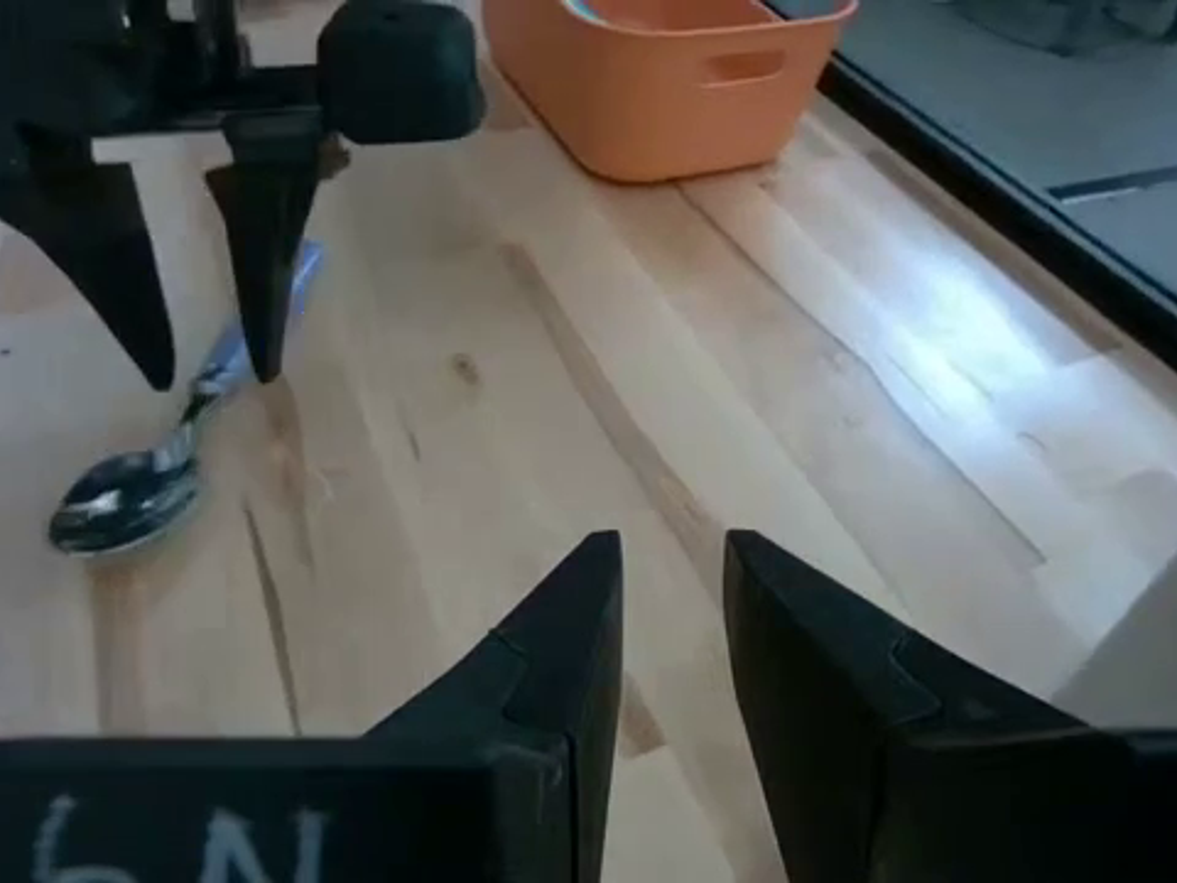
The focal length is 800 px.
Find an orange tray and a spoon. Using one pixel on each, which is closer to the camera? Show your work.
Orange tray: pixel (663, 84), depth ≈ 34.5 cm
Spoon: pixel (131, 499), depth ≈ 23.2 cm
Depths: 23.2 < 34.5
Answer: spoon
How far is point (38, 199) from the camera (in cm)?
21.3
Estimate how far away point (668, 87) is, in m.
0.346
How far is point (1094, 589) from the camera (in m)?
0.255
